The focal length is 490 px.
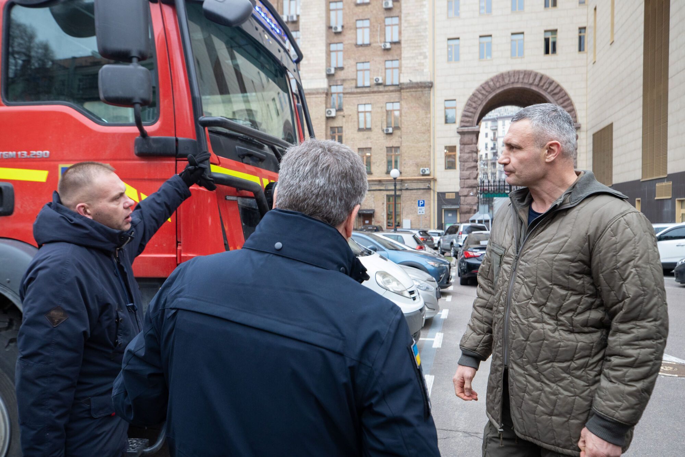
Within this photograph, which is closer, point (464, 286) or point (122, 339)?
point (122, 339)

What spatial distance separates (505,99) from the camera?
34531 millimetres

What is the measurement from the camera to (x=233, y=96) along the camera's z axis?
3.19 metres

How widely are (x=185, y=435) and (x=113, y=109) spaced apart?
2.22m

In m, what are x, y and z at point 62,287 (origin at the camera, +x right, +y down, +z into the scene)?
(-1.18, 0.25, 2.05)

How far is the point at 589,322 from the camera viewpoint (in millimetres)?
1907

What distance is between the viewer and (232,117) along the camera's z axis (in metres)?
3.13

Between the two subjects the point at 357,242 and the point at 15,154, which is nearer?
the point at 15,154

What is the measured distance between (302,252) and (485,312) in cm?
149

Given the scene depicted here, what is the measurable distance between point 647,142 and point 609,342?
78.3ft

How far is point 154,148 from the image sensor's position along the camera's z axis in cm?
278

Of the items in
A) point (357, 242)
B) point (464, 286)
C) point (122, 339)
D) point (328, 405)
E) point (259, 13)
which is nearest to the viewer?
point (328, 405)

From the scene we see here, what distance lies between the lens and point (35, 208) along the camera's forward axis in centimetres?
282

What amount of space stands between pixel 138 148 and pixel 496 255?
204 cm

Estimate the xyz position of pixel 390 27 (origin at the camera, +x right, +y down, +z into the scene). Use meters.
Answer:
(3.41, -14.33, 34.75)

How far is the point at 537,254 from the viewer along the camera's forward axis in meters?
2.04

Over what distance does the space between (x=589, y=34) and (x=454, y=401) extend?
31.5 m

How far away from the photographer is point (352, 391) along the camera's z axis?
47.1 inches

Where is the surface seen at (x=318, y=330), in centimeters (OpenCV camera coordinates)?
(-6, 25, 119)

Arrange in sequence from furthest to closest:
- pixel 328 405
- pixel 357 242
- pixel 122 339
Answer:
pixel 357 242
pixel 122 339
pixel 328 405

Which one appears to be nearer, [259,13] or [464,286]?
[259,13]

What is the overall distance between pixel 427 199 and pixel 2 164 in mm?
32280

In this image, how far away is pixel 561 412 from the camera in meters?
1.92
